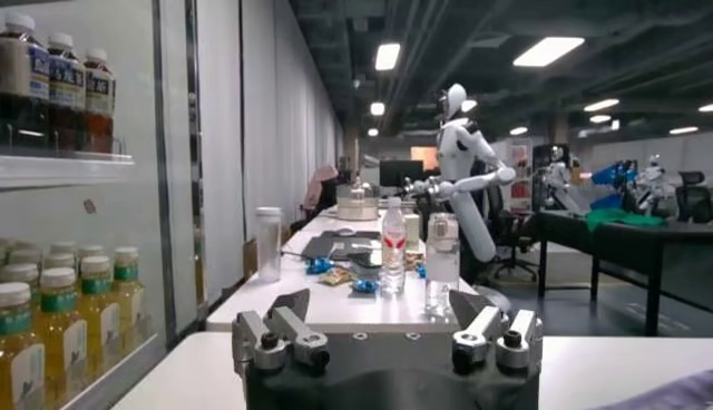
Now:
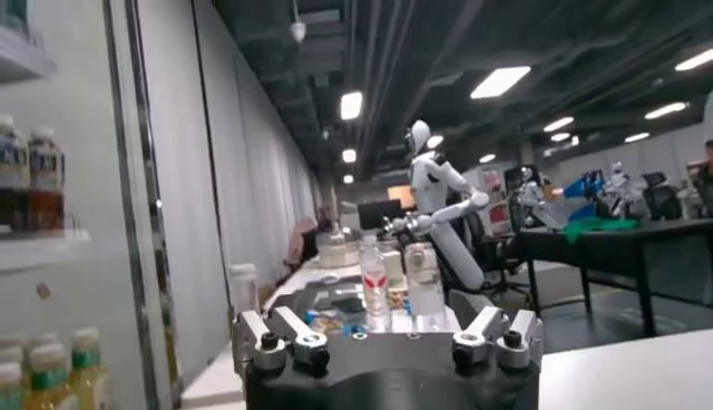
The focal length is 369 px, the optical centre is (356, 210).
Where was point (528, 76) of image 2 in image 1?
[580, 49]
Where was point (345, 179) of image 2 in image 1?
[370, 132]
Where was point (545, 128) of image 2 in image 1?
[586, 107]
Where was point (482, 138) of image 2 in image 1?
[518, 109]
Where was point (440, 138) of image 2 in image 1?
[473, 103]
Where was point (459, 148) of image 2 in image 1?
[491, 116]
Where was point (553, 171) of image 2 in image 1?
[584, 153]
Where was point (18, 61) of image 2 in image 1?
out of view
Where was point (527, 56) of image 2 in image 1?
[583, 26]
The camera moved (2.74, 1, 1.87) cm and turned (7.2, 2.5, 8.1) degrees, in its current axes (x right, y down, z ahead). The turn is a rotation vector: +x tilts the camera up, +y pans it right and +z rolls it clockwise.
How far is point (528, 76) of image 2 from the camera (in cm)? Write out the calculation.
In image 1: (580, 49)
Lens distortion: small
Without the rotation = (580, 49) rotated by (-7.2, -2.5, -8.1) degrees = (529, 78)
Disparity in y = 78 - 76 = 2 px, too small to triangulate
Depth: about 675.5 cm
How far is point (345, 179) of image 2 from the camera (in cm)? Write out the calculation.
In image 1: (370, 132)
Lens distortion: small
Without the rotation = (370, 132) rotated by (-7.2, -2.5, -8.1) degrees = (346, 179)
Disparity in x = 346 - 345 = 1 px, too small to triangulate
Depth: about 801.4 cm
